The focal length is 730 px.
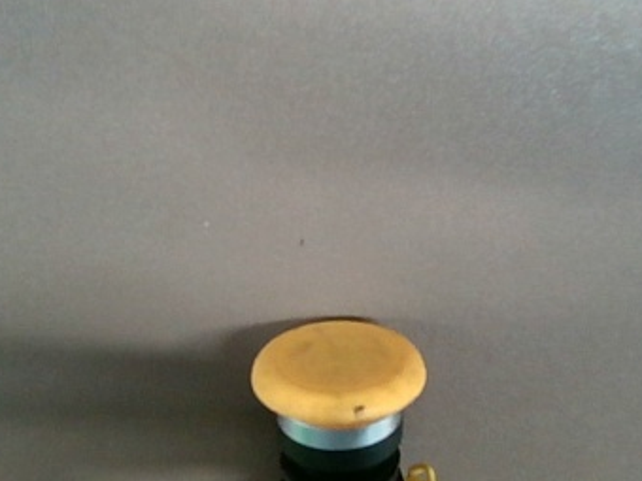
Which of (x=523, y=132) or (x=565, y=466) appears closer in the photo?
(x=523, y=132)

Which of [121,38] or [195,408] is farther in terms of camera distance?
[195,408]

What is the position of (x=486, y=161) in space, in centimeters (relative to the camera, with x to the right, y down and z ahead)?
(3.9, -1.8, 16.9)

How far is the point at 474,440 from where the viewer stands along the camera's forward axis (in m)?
0.192

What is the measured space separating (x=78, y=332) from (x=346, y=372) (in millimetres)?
65

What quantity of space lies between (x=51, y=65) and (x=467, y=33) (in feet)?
0.287

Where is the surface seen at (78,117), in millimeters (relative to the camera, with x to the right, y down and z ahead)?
(-51, -26, 158)

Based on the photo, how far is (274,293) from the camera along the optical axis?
0.573ft

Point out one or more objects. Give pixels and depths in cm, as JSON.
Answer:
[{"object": "orange-capped black push-button", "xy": [340, 468], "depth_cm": 15.6}]

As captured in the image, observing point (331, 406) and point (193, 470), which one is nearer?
point (331, 406)

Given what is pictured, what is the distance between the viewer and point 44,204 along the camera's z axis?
0.163 m

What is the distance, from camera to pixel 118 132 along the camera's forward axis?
0.525 feet

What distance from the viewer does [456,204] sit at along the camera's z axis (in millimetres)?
172

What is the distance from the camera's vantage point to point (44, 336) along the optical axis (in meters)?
0.172

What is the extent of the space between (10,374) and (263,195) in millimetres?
73

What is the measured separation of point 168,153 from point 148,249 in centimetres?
2.3

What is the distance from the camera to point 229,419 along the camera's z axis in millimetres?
184

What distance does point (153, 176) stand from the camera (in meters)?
0.163
